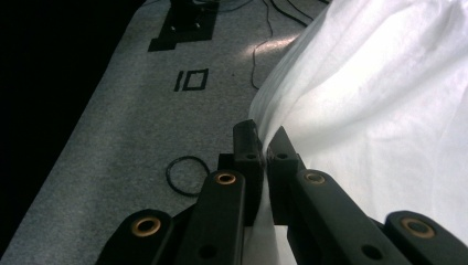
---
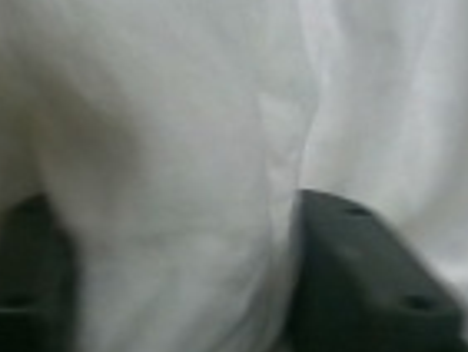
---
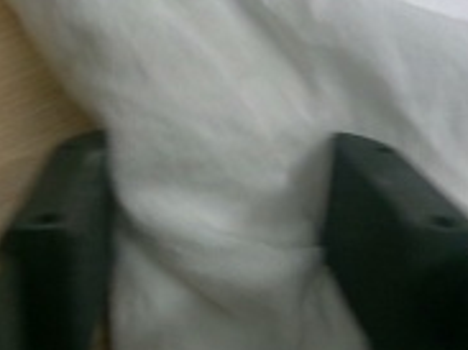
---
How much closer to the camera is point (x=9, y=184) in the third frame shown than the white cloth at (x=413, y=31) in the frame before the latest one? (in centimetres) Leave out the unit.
2.9

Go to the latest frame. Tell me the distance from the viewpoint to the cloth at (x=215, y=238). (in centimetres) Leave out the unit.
9.3

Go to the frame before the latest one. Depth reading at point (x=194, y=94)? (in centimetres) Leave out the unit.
8.8

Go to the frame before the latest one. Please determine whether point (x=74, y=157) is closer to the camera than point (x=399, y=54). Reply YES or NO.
YES

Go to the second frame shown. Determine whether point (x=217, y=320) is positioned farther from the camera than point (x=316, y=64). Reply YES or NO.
NO

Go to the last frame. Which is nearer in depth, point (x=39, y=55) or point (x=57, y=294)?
point (x=57, y=294)

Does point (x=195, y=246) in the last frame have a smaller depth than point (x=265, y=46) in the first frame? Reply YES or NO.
YES

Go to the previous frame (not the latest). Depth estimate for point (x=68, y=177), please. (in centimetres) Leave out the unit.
8.8

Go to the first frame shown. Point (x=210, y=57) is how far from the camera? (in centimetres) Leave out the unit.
110.5

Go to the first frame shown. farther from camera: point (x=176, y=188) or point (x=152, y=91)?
point (x=152, y=91)

